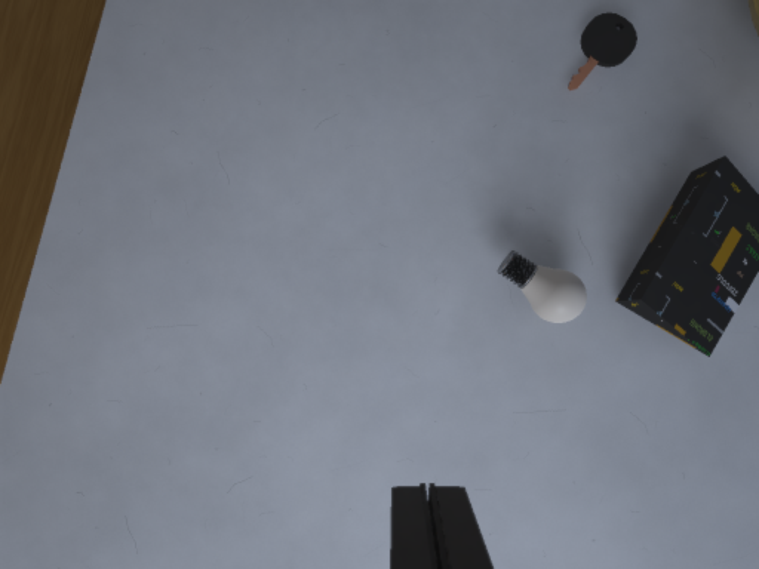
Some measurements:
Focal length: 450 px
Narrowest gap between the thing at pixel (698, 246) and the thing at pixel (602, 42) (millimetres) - 67 mm
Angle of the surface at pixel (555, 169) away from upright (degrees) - 90°
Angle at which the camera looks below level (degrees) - 86°
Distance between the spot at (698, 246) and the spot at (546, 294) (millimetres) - 77 mm
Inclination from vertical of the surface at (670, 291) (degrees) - 66°
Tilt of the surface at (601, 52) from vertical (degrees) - 89°
